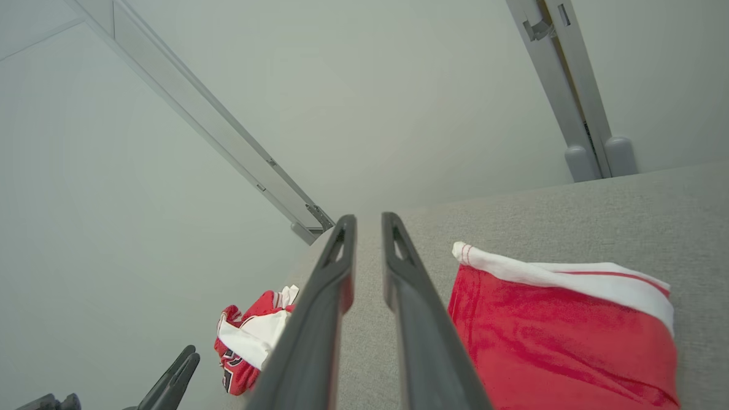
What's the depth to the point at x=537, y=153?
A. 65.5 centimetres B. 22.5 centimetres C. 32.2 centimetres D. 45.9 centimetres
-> A
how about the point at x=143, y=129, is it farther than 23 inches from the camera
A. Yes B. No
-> A
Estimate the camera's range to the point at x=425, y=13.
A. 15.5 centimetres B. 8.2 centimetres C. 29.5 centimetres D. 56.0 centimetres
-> D
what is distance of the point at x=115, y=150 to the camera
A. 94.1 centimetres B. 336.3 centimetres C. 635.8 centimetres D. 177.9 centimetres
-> A
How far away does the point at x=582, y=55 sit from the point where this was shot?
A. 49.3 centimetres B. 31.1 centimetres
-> A
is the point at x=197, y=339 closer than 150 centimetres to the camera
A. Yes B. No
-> A
